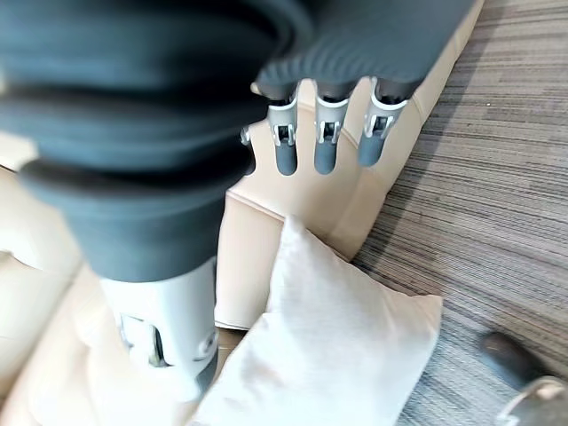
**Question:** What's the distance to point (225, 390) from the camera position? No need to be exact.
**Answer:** roughly 35cm

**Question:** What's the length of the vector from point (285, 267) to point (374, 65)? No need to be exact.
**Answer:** roughly 30cm

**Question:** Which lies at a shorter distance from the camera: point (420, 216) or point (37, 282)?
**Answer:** point (420, 216)

